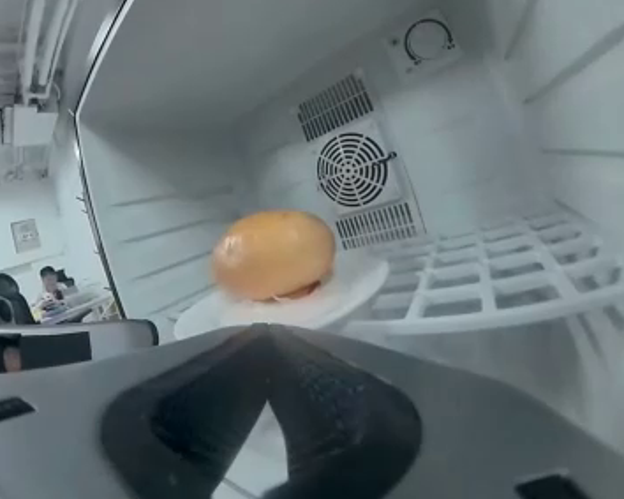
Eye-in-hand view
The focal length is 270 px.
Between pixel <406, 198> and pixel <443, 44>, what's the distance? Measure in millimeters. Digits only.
154

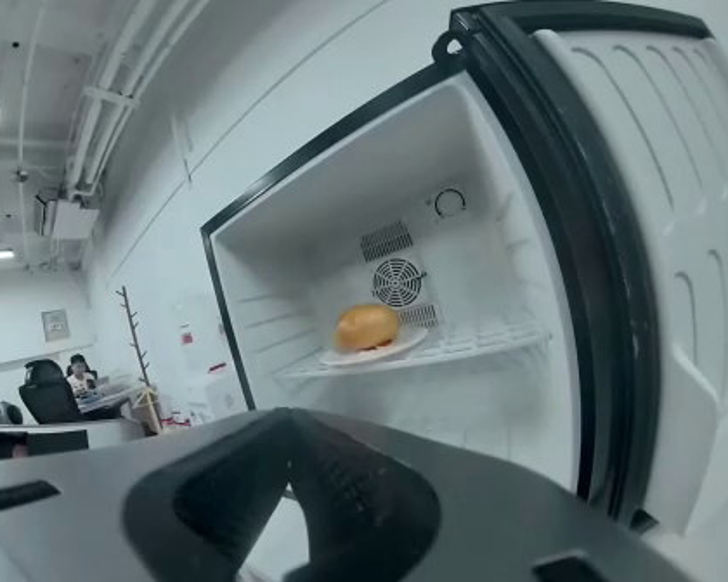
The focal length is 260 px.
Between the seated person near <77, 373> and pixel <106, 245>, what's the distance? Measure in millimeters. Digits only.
1577

